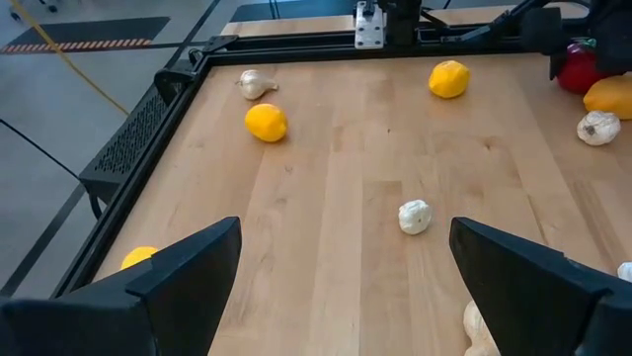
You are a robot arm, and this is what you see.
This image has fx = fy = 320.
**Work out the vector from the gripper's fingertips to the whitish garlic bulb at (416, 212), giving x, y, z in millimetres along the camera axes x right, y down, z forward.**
(92, 13, 223)

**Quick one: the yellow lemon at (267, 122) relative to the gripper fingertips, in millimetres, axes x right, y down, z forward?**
(-81, -100, 329)

